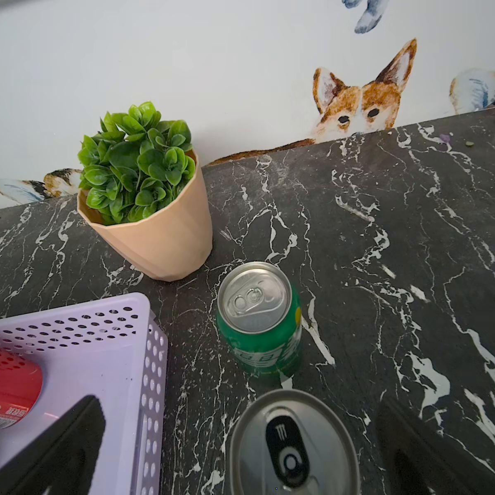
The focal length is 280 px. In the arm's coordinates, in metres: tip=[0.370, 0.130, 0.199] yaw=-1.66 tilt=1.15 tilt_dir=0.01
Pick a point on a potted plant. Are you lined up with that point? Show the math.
Potted plant: pixel (142, 196)
Going straight down, the gripper lands at: (259, 430)
Offset right in the picture ≈ -0.110 m
Offset up in the picture ≈ 0.186 m
Picture right, in the arm's axes = (cos(yaw), sin(yaw)) = (cos(-1.66), sin(-1.66)) = (-0.089, -0.996)
Picture up, in the arm's axes = (-sin(yaw), cos(yaw)) = (0.996, -0.089)
Move = offset right × picture right + offset up × picture up = -0.110 × (-0.089, -0.996) + 0.186 × (0.996, -0.089) = (0.195, 0.093) m
Goal = tip + move = (0.370, 0.130) + (0.195, 0.093) = (0.565, 0.223) m
Length of the move = √(0.195² + 0.093²) = 0.216 m
Lined up (within 0.02 m)? 0.216 ≥ 0.02, so no
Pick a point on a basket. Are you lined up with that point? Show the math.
Basket: pixel (98, 344)
Going straight down, the gripper lands at: (259, 430)
Offset right in the picture ≈ -0.205 m
Offset up in the picture ≈ 0.102 m
Picture right, in the arm's axes = (cos(yaw), sin(yaw)) = (cos(-1.66), sin(-1.66)) = (-0.089, -0.996)
Picture up, in the arm's axes = (-sin(yaw), cos(yaw)) = (0.996, -0.089)
Move = offset right × picture right + offset up × picture up = -0.205 × (-0.089, -0.996) + 0.102 × (0.996, -0.089) = (0.120, 0.195) m
Goal = tip + move = (0.370, 0.130) + (0.120, 0.195) = (0.490, 0.325) m
Length of the move = √(0.120² + 0.195²) = 0.229 m
Lined up (within 0.02 m)? 0.229 ≥ 0.02, so no
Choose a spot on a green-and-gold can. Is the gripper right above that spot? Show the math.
Green-and-gold can: pixel (258, 317)
Going straight down, the gripper lands at: (259, 430)
Offset right in the picture ≈ -0.003 m
Offset up in the picture ≈ 0.067 m
Picture right, in the arm's axes = (cos(yaw), sin(yaw)) = (cos(-1.66), sin(-1.66)) = (-0.089, -0.996)
Picture up, in the arm's axes = (-sin(yaw), cos(yaw)) = (0.996, -0.089)
Move = offset right × picture right + offset up × picture up = -0.003 × (-0.089, -0.996) + 0.067 × (0.996, -0.089) = (0.067, -0.003) m
Goal = tip + move = (0.370, 0.130) + (0.067, -0.003) = (0.437, 0.127) m
Length of the move = √(0.067² + (-0.003)²) = 0.067 m
Lined up (within 0.02 m)? 0.067 ≥ 0.02, so no
